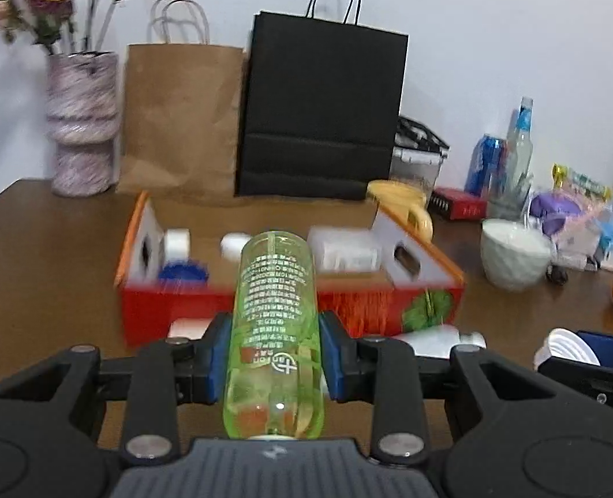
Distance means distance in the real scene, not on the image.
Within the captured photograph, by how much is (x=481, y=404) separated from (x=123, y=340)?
356 mm

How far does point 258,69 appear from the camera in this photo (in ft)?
2.05

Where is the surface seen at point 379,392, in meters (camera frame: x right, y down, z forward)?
(0.015, 0.029, 0.082)

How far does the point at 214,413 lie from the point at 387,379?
10.00 inches

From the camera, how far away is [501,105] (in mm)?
828

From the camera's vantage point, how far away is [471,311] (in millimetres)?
503

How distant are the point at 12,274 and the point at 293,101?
481mm

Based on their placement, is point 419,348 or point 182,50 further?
point 182,50

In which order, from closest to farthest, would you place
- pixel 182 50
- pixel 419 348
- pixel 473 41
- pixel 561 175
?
pixel 419 348, pixel 182 50, pixel 473 41, pixel 561 175

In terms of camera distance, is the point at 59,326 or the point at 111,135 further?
the point at 111,135

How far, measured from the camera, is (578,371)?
163 mm

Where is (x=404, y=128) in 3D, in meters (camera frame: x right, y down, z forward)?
(0.175, -0.208, 0.724)

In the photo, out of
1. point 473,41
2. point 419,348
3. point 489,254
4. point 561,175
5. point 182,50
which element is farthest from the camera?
point 561,175

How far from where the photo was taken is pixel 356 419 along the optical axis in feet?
1.07

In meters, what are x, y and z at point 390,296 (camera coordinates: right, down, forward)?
(0.077, 0.044, 0.391)

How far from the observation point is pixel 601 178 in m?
0.96

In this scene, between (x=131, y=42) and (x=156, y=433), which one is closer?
(x=156, y=433)

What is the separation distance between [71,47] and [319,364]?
2.218ft

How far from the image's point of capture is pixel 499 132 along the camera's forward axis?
854 mm

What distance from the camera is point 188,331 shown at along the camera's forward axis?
1.134 ft

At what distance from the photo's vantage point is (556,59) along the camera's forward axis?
79.8cm

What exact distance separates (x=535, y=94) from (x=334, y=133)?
51.9cm

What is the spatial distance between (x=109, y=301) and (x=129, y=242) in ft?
0.25
